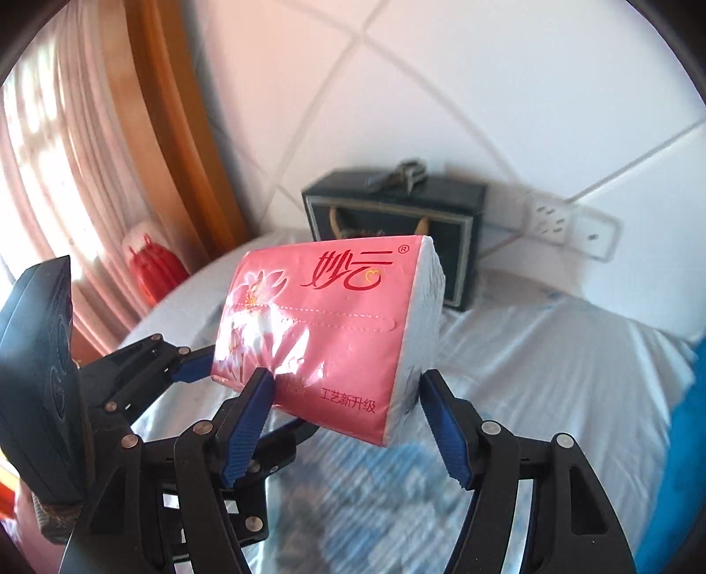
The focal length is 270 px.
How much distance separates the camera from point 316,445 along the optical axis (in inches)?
11.44

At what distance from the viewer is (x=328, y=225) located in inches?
15.46

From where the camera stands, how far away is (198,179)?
559 mm

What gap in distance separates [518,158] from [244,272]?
1.220ft

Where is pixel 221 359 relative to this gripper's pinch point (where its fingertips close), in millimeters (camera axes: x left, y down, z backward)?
(72, -4, -9)

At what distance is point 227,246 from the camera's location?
718mm

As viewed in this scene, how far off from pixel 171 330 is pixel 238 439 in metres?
0.53

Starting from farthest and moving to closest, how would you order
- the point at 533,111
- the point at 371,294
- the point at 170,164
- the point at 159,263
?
1. the point at 159,263
2. the point at 170,164
3. the point at 533,111
4. the point at 371,294

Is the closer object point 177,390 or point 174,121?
point 177,390

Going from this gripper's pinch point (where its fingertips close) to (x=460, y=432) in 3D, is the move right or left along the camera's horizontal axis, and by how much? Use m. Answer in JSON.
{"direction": "right", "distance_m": 0.034}

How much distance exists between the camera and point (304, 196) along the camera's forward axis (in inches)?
15.17

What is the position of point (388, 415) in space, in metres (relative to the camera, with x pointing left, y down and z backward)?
(-0.014, 0.041, -0.091)

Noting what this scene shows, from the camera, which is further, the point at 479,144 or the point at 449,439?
the point at 479,144

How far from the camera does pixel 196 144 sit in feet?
1.58

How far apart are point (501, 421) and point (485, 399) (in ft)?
0.12

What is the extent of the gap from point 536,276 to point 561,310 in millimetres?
75

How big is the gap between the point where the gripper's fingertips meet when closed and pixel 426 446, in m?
0.21

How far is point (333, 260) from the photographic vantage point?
0.404ft

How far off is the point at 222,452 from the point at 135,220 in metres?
1.54

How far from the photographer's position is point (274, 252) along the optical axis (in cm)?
14.6

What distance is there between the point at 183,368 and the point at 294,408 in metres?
0.09

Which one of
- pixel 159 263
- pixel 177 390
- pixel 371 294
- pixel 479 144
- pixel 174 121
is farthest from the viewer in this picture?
pixel 159 263

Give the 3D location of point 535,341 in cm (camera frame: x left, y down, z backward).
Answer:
(-27.9, 5.9, -33.1)

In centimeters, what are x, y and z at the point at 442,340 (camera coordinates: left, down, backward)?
(-13.4, 5.6, -36.7)

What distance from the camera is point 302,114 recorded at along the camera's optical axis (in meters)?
0.41

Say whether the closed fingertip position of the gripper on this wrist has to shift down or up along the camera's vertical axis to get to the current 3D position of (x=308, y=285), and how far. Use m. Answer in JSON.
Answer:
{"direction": "up", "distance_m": 0.043}

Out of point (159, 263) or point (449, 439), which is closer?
point (449, 439)
